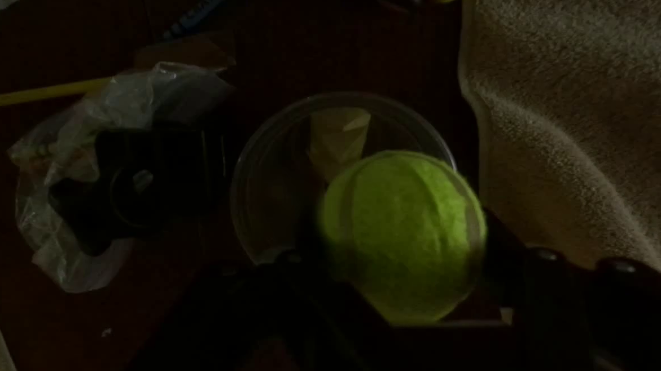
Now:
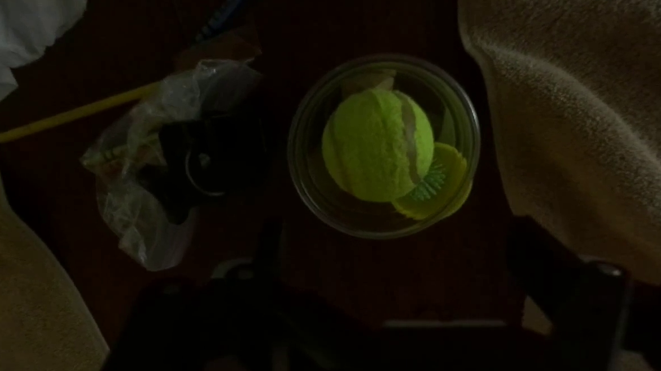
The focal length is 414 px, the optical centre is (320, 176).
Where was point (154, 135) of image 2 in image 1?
[92, 139]
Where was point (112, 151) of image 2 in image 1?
[47, 147]
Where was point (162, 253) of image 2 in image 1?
[86, 275]
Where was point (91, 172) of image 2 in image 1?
[17, 168]
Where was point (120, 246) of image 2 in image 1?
[34, 260]
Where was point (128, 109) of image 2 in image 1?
[71, 104]
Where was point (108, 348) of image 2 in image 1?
[15, 366]
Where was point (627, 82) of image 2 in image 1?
[626, 154]
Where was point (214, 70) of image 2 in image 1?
[174, 75]
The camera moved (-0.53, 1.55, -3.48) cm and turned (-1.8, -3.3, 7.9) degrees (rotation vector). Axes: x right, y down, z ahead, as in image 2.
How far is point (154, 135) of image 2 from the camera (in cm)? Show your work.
Match in image 1: (92, 139)
Lens distortion: small
Corrected for the turn = (92, 139) rotated by (1.8, 3.3, -7.9) degrees = (118, 156)
Parallax in x = 118 - 154 = -36 px
Pixels from centre = 118 - 320 = -202 px
Depth = (focal length * move right - pixels from centre * move ahead) / parallax = (414 * (-0.53) - (-202) * (-3.48)) / (-36) = (-219.42 - 702.96) / (-36) = -922.38 / (-36) = 25.6 cm
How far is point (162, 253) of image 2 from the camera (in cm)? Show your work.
Match in image 1: (86, 275)
Lens distortion: small
Corrected for the turn = (86, 275) rotated by (1.8, 3.3, -7.9) degrees = (132, 287)
Parallax in y = 287 - 253 = 34 px
Pixels from centre = 287 - 176 = 111 px
Depth = (focal length * move down - pixels from centre * move ahead) / parallax = (414 * 1.55 - 111 * (-3.48)) / 34 = (641.7 - (-386.28)) / 34 = 1027.98 / 34 = 30.2 cm
